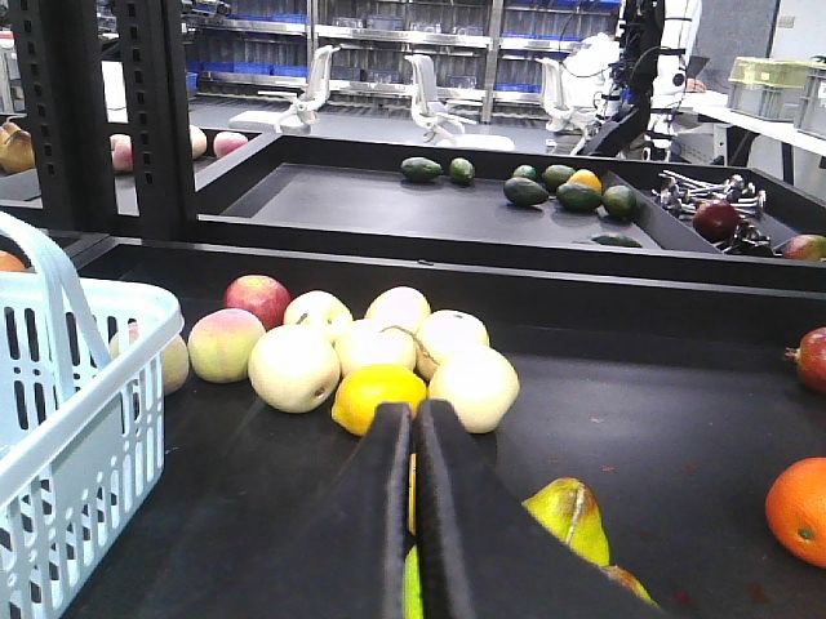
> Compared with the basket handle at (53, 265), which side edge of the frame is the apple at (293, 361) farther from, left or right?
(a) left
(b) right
(a) left
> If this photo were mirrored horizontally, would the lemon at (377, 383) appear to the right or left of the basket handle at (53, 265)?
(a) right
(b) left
(b) left
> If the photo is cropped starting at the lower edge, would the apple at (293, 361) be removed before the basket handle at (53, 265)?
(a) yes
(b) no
(a) yes
